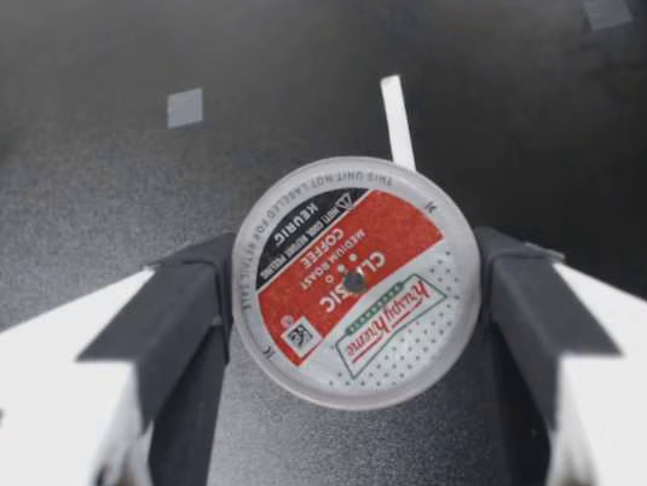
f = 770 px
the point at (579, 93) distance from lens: 352 mm
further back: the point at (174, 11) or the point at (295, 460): the point at (174, 11)
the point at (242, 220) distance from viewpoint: 361 mm
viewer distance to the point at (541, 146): 343 mm
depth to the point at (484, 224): 329 mm
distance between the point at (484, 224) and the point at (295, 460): 126 mm
